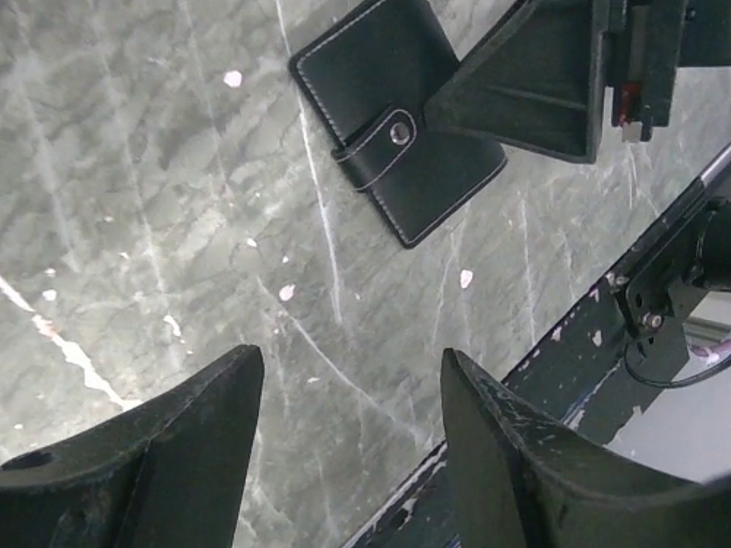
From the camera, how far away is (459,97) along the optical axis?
0.829 ft

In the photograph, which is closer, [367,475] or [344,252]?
[344,252]

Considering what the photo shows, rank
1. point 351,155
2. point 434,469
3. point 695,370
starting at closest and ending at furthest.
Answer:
1. point 351,155
2. point 434,469
3. point 695,370

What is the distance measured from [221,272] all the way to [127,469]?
7.12 inches

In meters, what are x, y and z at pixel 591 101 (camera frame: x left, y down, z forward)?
(-0.086, -0.066, 0.219)

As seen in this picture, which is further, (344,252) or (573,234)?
(573,234)

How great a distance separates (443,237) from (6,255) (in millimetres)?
199

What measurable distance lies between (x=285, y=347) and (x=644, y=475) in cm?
21.4

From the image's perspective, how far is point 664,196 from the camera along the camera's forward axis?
40.3 cm

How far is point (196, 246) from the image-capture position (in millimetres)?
241

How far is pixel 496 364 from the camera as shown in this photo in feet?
1.12

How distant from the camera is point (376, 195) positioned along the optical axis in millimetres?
273

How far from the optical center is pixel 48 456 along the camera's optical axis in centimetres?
7.8

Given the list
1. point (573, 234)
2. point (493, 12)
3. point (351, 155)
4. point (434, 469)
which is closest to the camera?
point (351, 155)

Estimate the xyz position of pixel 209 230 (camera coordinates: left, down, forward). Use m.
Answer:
(0.066, -0.018, 0.243)

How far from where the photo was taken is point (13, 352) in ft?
0.70

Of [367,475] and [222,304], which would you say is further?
[367,475]

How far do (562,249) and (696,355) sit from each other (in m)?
0.19

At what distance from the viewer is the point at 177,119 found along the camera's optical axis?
0.23 meters

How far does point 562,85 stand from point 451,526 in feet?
0.84

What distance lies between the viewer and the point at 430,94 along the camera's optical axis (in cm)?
27.3

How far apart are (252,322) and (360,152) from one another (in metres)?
0.09

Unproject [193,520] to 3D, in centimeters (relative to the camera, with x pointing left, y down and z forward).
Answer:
(2.8, 4.1, 9.4)
